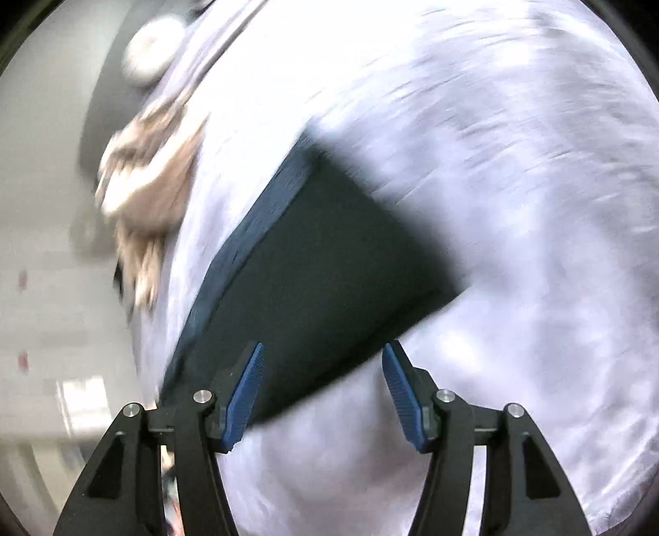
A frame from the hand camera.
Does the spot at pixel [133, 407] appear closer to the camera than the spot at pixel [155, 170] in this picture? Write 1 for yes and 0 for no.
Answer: 1
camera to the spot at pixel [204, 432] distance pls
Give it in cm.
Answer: Approximately 5.7 cm
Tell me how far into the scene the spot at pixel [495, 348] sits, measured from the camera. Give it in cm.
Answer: Approximately 9.5 cm
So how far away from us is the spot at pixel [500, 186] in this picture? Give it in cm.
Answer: Approximately 10.1 cm
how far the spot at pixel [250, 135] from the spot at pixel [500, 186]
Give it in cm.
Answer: Approximately 21.8 cm
